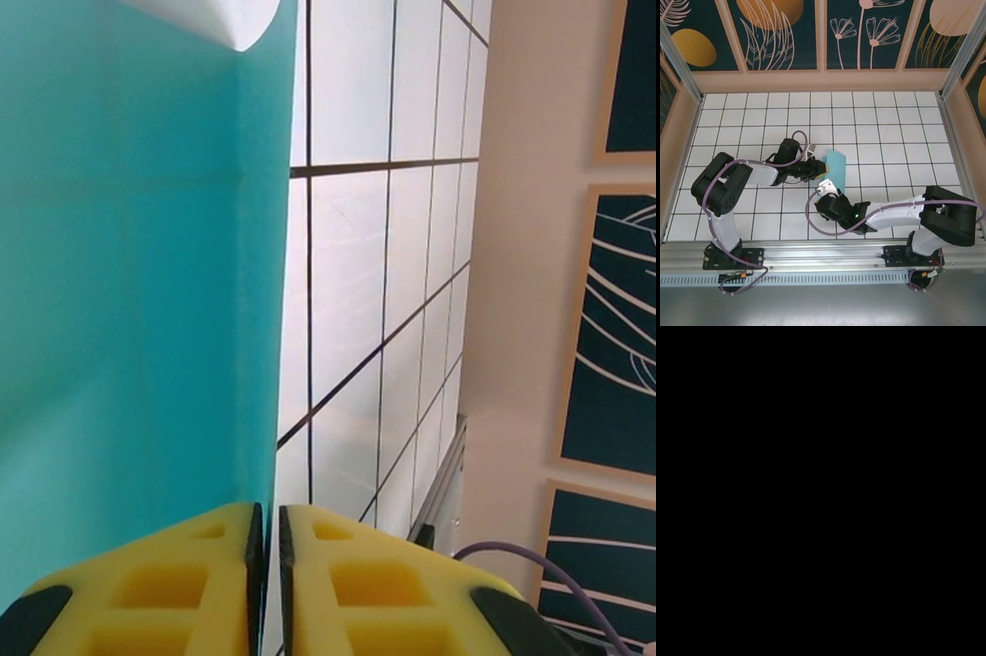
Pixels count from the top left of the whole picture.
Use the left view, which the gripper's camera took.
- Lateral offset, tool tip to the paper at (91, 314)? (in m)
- Best guess: 0.039 metres left.
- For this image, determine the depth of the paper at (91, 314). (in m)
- 0.117 metres.
